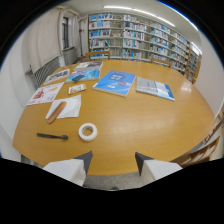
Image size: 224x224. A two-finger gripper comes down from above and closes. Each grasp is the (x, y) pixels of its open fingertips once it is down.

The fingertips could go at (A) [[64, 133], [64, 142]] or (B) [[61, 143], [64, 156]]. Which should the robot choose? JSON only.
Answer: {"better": "A", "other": "misses"}

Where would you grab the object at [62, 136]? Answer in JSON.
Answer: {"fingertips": [[64, 133], [64, 141]]}

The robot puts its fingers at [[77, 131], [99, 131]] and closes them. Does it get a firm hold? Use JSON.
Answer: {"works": true}

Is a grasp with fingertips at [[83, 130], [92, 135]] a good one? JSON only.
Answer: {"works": false, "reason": "too_narrow"}

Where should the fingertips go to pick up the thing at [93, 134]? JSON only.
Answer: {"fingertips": [[77, 137], [98, 127]]}

